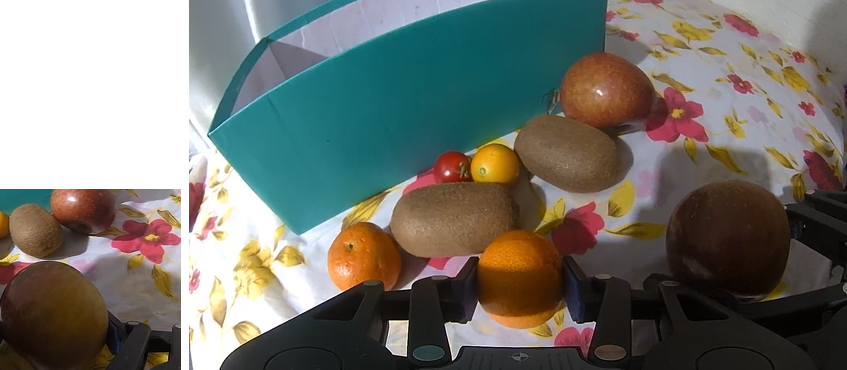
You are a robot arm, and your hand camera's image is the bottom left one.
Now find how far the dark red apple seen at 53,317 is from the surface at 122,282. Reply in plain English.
Roughly 0.113 m in a straight line.
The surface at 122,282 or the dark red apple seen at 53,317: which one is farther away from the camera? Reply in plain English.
I think the surface at 122,282.
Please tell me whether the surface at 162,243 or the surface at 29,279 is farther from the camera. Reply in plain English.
The surface at 162,243, I'd say.
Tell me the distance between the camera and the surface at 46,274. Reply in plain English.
It's 0.099 m away.
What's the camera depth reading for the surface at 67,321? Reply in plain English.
Estimated at 0.093 m.
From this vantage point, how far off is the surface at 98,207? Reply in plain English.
That's 0.193 m.
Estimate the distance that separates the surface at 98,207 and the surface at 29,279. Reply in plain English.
0.122 m or so.
